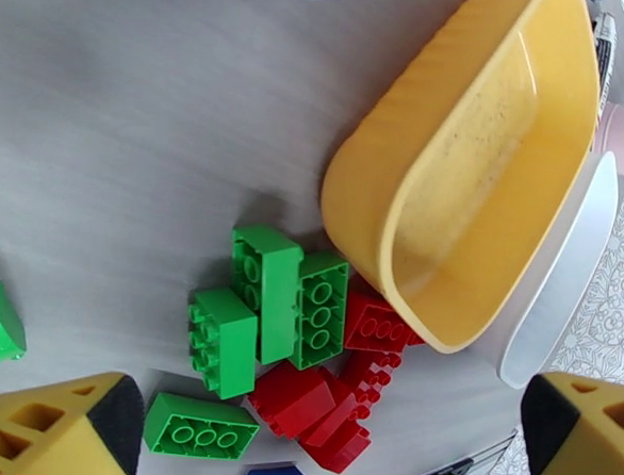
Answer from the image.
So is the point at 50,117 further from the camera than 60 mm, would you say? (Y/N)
Y
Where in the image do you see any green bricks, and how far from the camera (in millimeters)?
268,307, 209 mm
